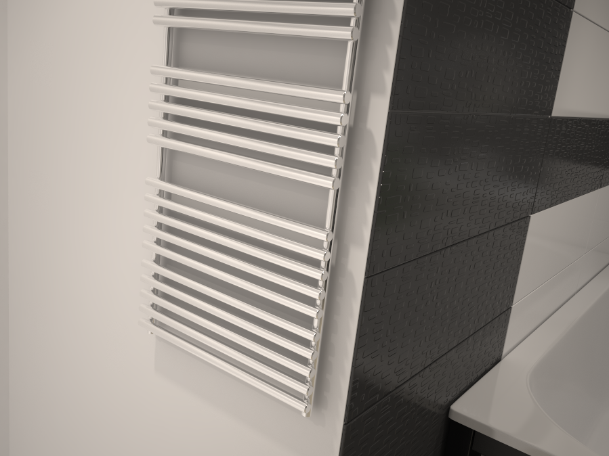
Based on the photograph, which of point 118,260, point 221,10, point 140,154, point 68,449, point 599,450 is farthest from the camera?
point 599,450

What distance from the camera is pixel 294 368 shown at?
3.52 ft

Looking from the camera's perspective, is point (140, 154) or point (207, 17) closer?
point (207, 17)

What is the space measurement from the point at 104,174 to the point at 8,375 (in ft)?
2.78

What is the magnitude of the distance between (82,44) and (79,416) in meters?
0.97

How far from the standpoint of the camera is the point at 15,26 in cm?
158

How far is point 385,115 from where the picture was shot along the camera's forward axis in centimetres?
95

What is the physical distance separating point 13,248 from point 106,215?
483 mm

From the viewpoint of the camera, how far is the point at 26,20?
5.06 feet

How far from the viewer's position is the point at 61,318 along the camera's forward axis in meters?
1.63

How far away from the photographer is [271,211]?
1121 mm

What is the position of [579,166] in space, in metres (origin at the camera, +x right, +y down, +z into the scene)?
(0.94, -0.21, 2.04)

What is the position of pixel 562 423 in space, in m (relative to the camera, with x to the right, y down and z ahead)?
(0.96, 0.72, 2.23)

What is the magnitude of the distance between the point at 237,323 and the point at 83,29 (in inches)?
31.3

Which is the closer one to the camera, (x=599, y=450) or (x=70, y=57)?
(x=70, y=57)

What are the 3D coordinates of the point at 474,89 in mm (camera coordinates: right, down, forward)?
(336, -274, 1180)

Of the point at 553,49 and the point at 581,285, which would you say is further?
the point at 581,285

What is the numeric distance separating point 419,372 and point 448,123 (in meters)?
0.55

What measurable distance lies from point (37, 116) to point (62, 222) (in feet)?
0.95

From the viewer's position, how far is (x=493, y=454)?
1471mm

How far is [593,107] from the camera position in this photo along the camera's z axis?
200cm

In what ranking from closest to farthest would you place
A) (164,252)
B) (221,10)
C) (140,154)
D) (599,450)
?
(221,10)
(164,252)
(140,154)
(599,450)

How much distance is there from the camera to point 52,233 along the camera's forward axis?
5.25 feet
